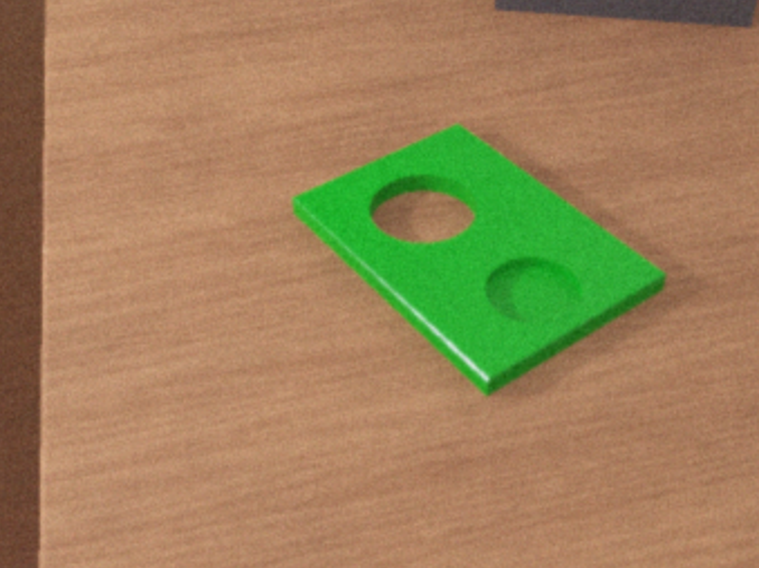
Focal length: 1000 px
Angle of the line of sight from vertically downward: 47 degrees
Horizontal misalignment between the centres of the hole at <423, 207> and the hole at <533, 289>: 60 millimetres
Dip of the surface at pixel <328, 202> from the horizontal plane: 0 degrees
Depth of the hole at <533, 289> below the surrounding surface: 5 millimetres
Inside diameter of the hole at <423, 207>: 41 millimetres
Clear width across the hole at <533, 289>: 34 millimetres
